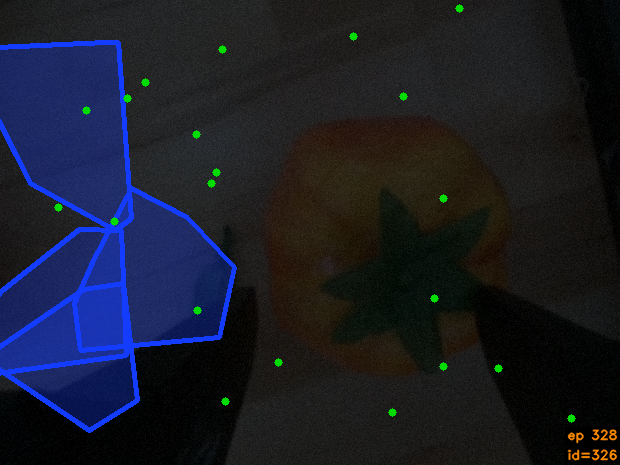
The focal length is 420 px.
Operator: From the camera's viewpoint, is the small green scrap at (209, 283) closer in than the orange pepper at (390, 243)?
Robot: no
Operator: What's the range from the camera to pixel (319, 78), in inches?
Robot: About 6.3 inches from the camera.
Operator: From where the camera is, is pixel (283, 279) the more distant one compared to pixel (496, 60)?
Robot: no
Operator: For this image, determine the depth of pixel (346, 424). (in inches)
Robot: That's 7.0 inches.
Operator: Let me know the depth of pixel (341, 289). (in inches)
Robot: Roughly 4.1 inches.
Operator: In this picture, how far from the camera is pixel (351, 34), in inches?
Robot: It's roughly 6.2 inches from the lens.
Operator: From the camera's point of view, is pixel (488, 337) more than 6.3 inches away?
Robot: no
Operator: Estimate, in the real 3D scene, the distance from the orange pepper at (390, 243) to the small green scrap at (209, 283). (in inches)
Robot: About 3.4 inches.
